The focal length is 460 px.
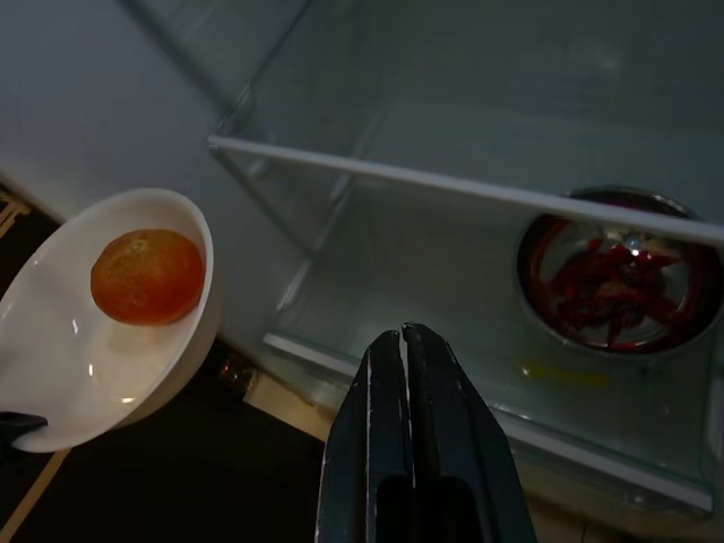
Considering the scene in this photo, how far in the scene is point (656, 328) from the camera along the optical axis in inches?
15.98

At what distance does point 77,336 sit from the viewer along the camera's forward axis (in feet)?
1.003

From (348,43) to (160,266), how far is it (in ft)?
1.255

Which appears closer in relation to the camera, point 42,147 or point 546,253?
point 42,147

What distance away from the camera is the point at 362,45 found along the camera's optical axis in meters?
0.552

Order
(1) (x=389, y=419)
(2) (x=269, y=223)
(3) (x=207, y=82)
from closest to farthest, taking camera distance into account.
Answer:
(1) (x=389, y=419)
(3) (x=207, y=82)
(2) (x=269, y=223)

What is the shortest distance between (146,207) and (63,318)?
0.094 metres

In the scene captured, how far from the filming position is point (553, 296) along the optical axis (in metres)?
0.443

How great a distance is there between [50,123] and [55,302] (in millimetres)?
116

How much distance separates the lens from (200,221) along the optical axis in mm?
273

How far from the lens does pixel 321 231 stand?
22.85 inches

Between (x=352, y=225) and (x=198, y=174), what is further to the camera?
(x=352, y=225)

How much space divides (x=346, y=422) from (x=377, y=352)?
1.9 centimetres

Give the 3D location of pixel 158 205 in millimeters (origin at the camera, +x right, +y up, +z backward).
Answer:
(-131, 39, -295)

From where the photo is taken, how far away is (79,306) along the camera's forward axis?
309 mm

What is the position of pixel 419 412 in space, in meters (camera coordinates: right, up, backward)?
(0.010, -0.025, -0.079)

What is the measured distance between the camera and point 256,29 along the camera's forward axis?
415 mm

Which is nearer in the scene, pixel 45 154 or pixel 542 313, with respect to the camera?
pixel 45 154

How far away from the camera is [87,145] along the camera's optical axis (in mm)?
315

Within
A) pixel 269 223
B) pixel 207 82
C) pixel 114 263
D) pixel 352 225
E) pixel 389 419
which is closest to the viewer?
pixel 389 419

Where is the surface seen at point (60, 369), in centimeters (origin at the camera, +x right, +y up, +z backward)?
(-19.4, -6.6, -29.3)

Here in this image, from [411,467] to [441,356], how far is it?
2.4 cm

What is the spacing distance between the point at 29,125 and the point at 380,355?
1.005ft
